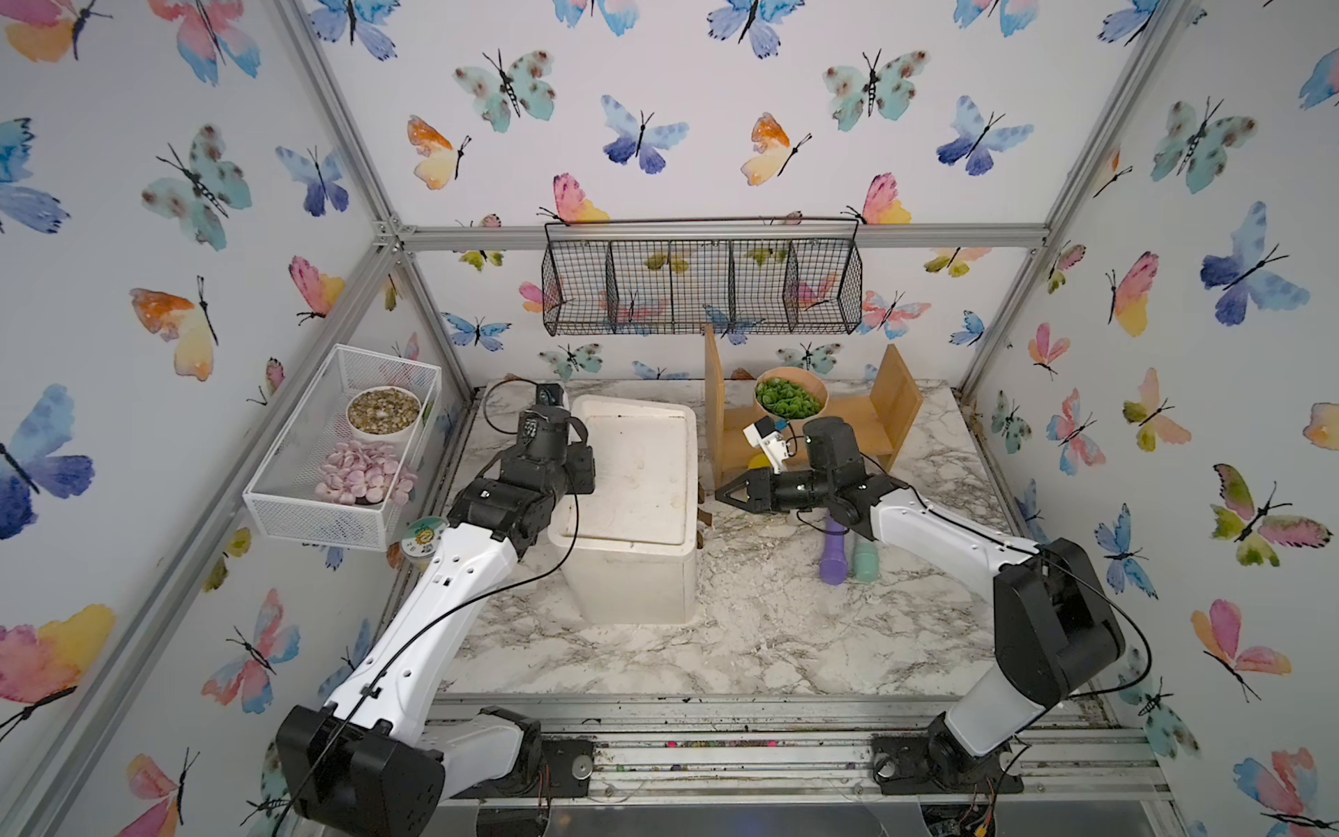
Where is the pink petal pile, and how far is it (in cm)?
(353, 471), 63.6 cm
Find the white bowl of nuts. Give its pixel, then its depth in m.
(379, 413), 0.736 m
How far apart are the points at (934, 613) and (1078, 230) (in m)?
0.71
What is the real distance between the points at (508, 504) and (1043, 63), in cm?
95.2
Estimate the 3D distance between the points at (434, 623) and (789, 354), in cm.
97.6
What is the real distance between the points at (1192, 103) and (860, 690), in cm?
94.0
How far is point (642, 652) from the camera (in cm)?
86.3
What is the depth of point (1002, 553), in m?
0.50
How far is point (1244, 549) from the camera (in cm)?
63.0
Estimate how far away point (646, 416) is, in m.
0.86
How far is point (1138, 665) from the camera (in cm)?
78.9
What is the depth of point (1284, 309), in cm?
58.7
